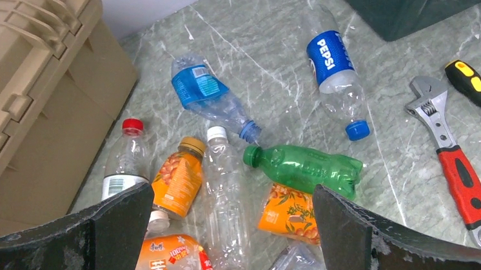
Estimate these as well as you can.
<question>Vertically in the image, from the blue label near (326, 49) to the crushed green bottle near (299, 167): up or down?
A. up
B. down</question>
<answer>B</answer>
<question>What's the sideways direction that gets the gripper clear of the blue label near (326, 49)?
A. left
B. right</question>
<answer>A</answer>
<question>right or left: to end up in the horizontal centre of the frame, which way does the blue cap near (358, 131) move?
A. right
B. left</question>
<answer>B</answer>
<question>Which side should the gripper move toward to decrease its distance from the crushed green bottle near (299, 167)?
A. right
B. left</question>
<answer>A</answer>
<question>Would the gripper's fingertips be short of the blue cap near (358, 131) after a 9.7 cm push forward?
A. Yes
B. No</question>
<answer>A</answer>
